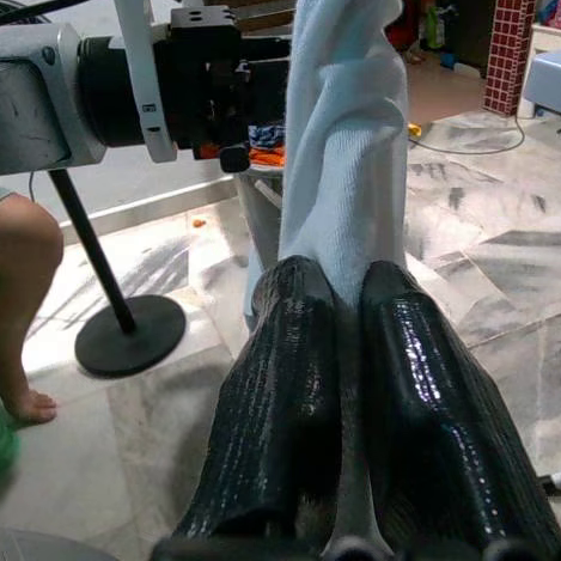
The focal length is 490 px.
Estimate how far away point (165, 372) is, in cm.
122.3
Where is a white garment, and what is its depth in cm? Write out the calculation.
Position in the image: (347, 85)
Opposite edges: (286, 145), (406, 148)
Size in the image = √((406 - 286)² + (148 - 145)²) = 120 px
True size ≈ 2.7 cm
Distance from the camera = focal length · true size / size in the image = 490 · 2.7 / 120 = 11.0 cm
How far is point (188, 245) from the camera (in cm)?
167.7
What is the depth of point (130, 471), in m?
1.016
